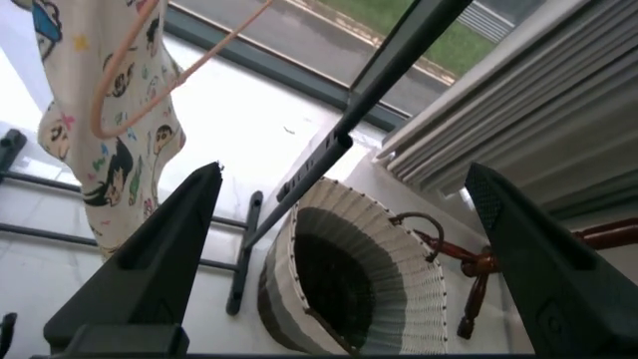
pixel x=276, y=337 camera distance = 0.969 m
pixel x=433, y=72 depth value = 1.235 m
pixel x=511, y=33 to pixel x=276, y=337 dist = 1.155 m
